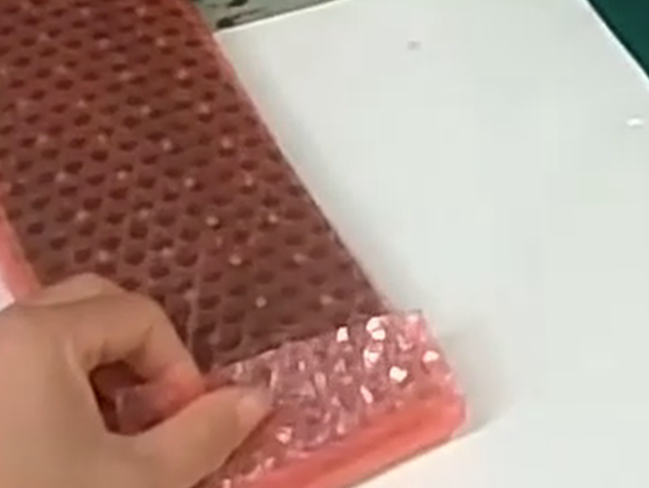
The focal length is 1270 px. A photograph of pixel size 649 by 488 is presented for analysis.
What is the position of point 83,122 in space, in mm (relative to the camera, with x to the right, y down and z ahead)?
(-87, -44, 468)

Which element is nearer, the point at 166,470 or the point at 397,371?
the point at 166,470

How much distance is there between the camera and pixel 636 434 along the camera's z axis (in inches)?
16.52

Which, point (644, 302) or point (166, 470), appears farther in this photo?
point (644, 302)

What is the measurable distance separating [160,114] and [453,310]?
0.130m

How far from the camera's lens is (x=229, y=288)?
0.427 m

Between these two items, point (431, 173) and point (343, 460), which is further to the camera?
point (431, 173)

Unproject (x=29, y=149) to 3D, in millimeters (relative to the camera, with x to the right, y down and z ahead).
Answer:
(-104, -34, 459)

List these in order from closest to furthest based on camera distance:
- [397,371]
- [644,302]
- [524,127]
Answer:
[397,371] < [644,302] < [524,127]

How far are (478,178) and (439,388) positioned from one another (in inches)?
4.19

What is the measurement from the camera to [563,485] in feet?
1.345

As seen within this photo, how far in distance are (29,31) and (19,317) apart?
17.7 cm

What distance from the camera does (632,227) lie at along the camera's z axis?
470 millimetres

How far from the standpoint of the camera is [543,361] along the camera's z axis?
0.434m

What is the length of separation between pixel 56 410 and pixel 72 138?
145 millimetres

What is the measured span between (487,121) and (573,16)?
7.3cm

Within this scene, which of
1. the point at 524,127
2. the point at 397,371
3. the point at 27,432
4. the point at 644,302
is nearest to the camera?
the point at 27,432

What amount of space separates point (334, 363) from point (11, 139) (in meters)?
0.151

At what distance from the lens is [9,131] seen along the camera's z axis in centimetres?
46.6

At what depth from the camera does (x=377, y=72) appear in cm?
50.7

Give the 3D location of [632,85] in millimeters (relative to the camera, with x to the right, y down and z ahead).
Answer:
(127, -65, 512)

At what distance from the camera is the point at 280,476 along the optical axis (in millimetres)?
396

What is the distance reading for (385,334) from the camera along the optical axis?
403 millimetres
